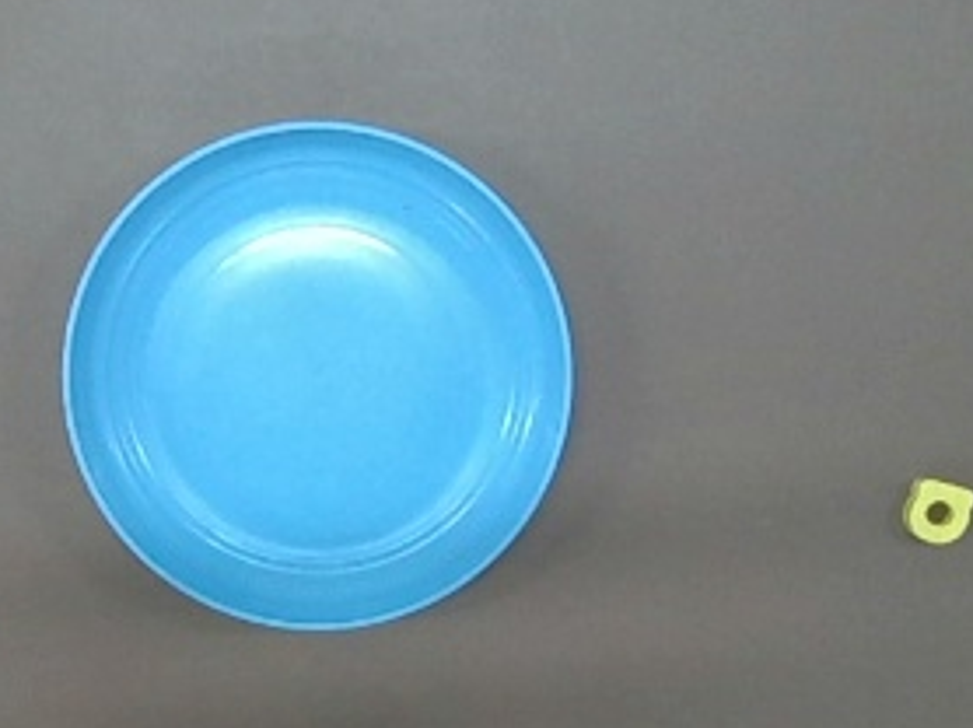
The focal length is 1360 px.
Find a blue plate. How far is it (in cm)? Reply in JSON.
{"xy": [316, 372], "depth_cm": 54.5}
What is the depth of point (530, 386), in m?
0.536
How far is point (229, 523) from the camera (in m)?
0.554
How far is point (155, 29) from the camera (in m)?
0.528
